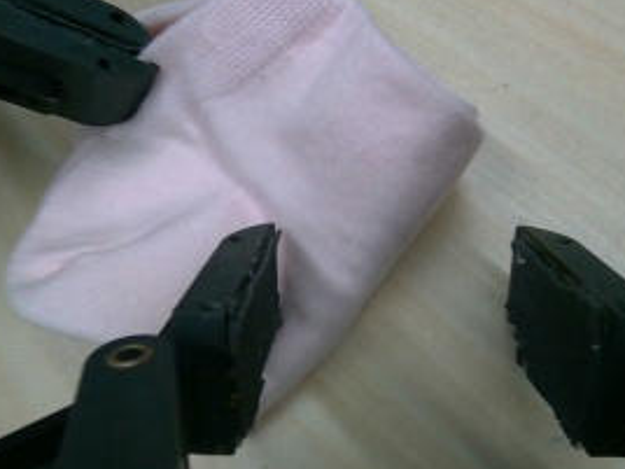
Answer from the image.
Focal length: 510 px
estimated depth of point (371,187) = 8.6 centimetres
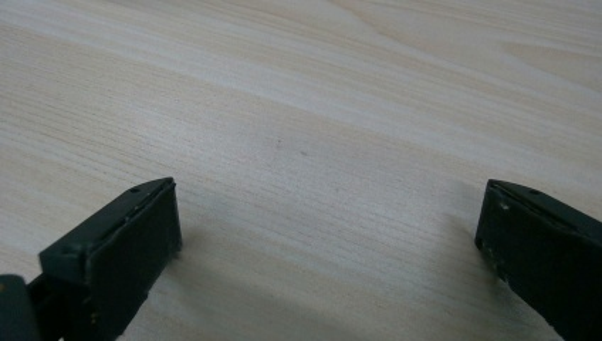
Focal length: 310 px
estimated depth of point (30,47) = 13.7 centimetres
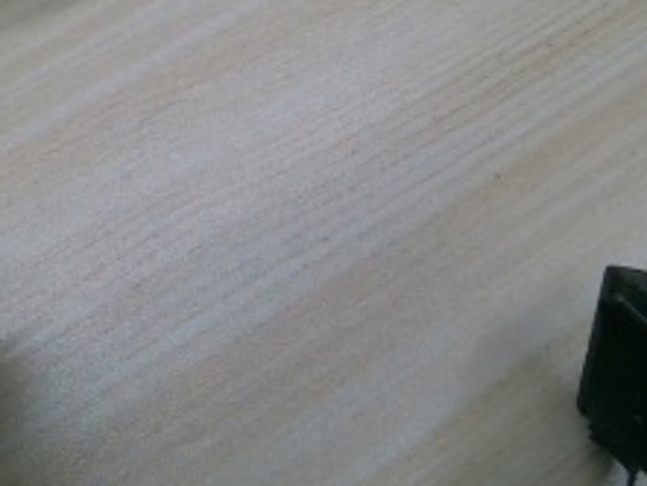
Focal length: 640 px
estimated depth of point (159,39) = 12.5 centimetres
